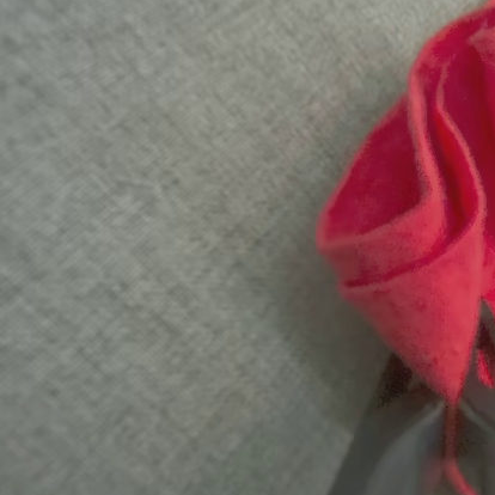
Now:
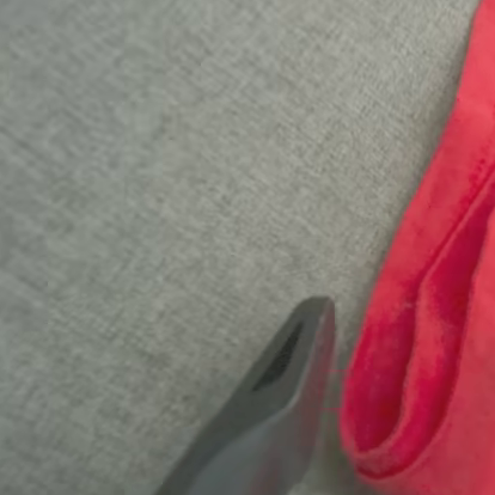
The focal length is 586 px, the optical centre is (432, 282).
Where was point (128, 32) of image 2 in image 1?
out of view
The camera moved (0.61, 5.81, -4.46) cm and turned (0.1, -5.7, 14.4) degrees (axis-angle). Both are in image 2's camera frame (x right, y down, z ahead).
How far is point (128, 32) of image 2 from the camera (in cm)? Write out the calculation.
In image 1: out of view, so can't triangulate
Depth by eye ≈ 11.4 cm
